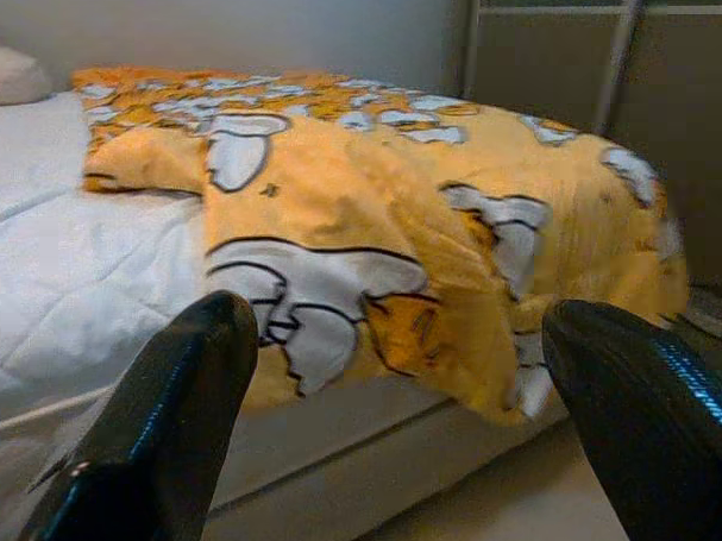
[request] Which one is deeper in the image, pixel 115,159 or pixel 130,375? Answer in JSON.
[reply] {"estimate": "pixel 115,159"}
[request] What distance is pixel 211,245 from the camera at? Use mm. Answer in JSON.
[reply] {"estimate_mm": 520}
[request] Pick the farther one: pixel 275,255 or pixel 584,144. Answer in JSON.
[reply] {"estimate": "pixel 584,144"}
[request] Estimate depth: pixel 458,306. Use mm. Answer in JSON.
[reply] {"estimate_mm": 602}
